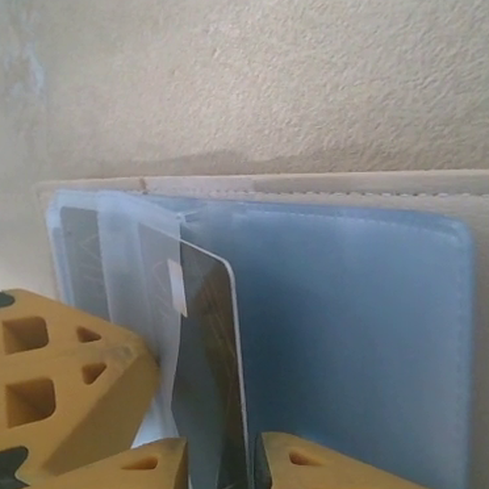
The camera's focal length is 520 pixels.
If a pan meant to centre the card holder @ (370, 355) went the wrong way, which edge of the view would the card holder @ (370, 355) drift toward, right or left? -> Right
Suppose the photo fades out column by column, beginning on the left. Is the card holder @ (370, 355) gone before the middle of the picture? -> No
